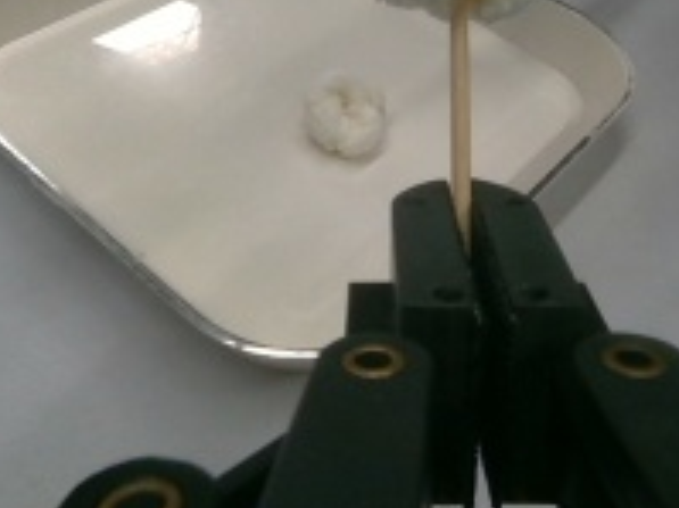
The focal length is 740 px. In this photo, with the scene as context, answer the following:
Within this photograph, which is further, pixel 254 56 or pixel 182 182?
pixel 254 56

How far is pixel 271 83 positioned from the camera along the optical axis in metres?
0.209

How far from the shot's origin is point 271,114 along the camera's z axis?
7.93 inches

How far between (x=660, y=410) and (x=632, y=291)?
0.126 meters

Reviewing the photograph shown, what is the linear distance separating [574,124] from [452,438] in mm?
153

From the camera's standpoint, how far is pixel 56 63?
20.7cm

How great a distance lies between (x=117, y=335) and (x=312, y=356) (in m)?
0.046

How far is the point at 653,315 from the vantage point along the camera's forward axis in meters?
0.175

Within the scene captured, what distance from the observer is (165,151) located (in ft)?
0.625

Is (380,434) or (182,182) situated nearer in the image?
(380,434)

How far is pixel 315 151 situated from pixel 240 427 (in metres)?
0.077

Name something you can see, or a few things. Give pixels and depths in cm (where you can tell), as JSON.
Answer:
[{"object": "wooden skewer", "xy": [458, 90]}, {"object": "white tray", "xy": [165, 189], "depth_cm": 18.3}]

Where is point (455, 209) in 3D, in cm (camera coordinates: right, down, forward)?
(1.5, -0.6, 9.7)

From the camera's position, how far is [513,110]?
21.1cm

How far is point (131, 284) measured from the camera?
16.7cm

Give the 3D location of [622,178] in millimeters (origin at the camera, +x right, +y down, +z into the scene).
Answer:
(79, -21, 201)

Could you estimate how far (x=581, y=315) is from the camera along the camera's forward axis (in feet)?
0.244

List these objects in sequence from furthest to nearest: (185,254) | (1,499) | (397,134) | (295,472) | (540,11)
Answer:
(540,11), (397,134), (185,254), (1,499), (295,472)
